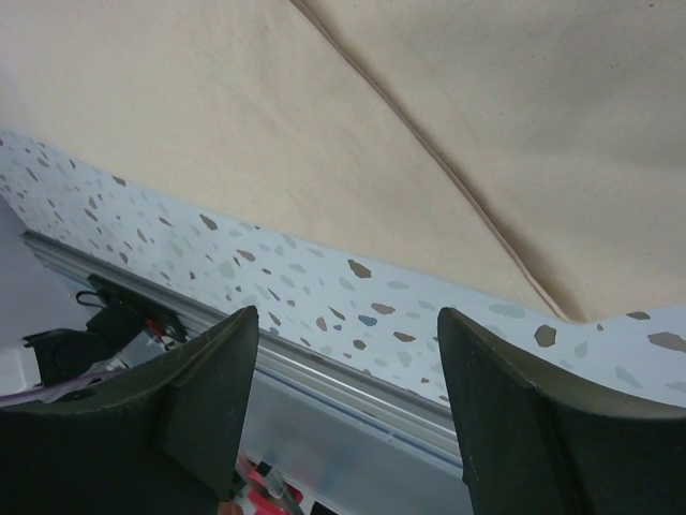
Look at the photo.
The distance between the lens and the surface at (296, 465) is 0.759 metres.
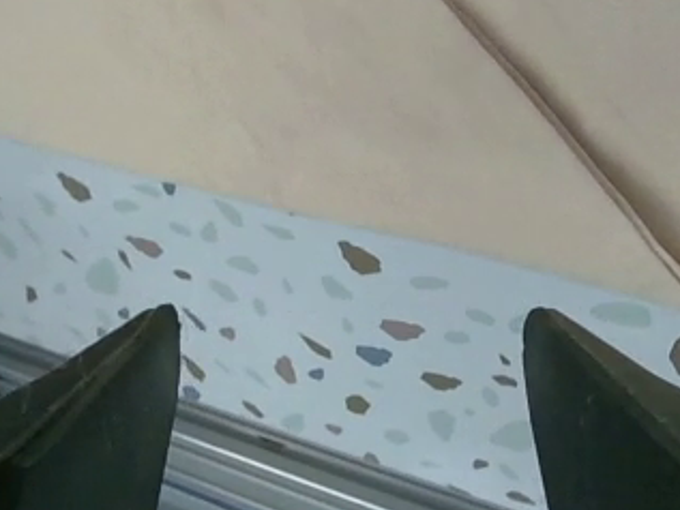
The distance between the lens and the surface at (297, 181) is 0.298 metres.
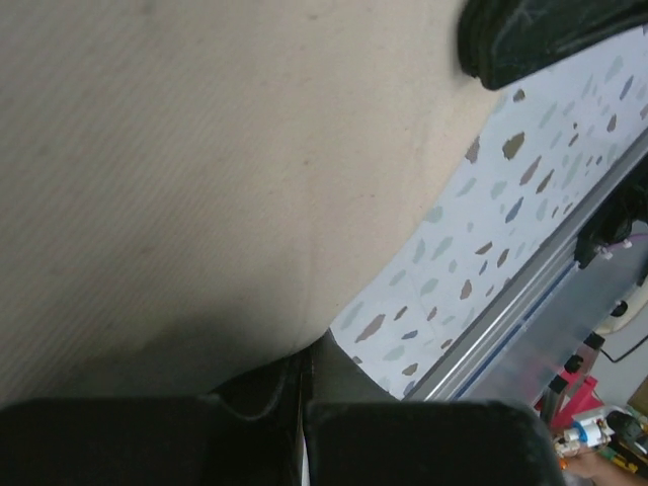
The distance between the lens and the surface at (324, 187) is 0.082 metres.
